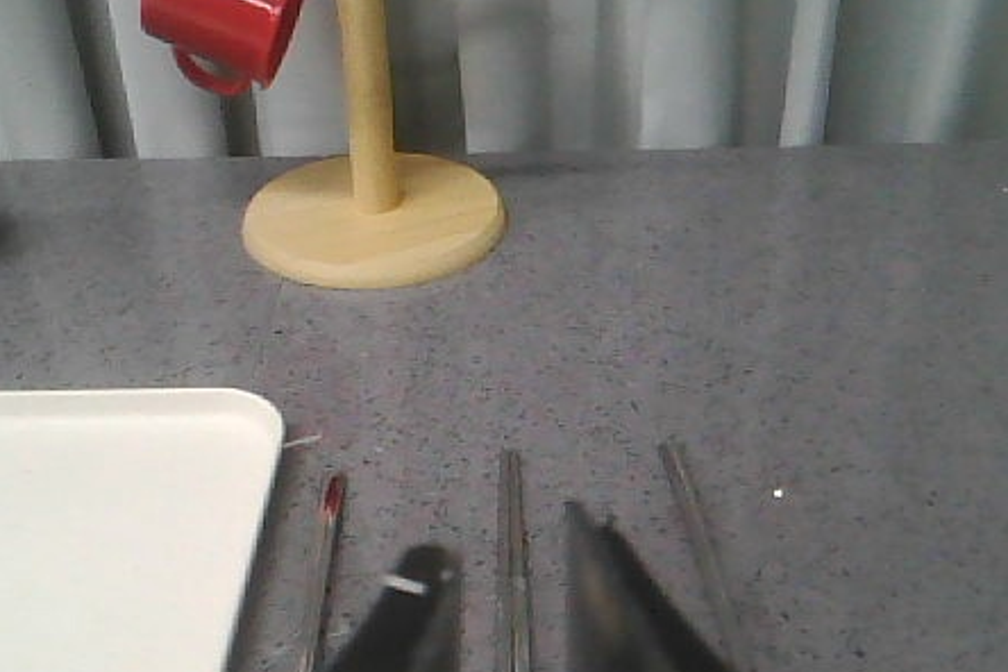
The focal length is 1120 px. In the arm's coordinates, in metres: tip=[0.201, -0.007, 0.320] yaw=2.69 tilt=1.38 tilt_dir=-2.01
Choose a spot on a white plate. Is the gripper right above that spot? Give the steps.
White plate: at (12, 568)
Spot straight below the gripper: below the picture
Offset right in the picture ≈ -0.198 m
Offset up in the picture ≈ 0.223 m
Picture right, in the arm's axes = (cos(yaw), sin(yaw)) = (cos(2.69), sin(2.69)) = (-0.900, 0.436)
Picture up, in the arm's axes = (-sin(yaw), cos(yaw)) = (-0.436, -0.900)
Move = offset right * picture right + offset up * picture up = -0.198 * (-0.900, 0.436) + 0.223 * (-0.436, -0.900) = (0.081, -0.287) m
New position = tip + move = (0.201, -0.007) + (0.081, -0.287) = (0.282, -0.294) m
Length of the move = sqrt(0.081^2 + (-0.287)^2) = 0.298 m
Lined up (within 0.02 m)? 0.298 >= 0.02, so no
